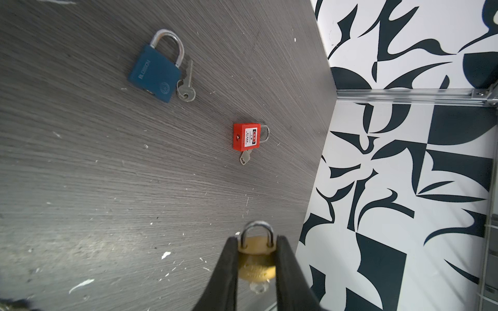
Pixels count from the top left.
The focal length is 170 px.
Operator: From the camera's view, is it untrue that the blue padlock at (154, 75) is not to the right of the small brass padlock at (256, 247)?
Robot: no
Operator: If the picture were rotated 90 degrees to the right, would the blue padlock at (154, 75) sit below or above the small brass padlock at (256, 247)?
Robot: above
